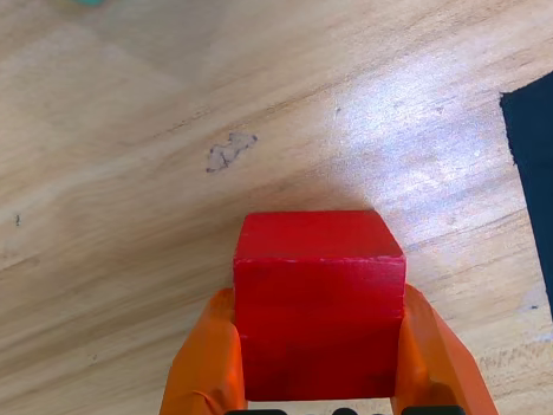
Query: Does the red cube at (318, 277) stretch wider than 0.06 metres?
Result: Nope
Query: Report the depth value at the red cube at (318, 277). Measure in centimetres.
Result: 10.5
